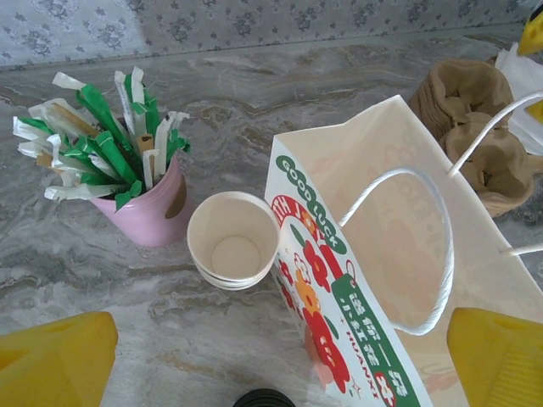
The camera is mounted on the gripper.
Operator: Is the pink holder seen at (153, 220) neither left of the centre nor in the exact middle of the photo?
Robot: no
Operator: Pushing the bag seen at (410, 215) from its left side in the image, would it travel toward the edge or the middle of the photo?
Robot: the edge
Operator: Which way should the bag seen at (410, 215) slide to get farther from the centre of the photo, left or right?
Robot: right
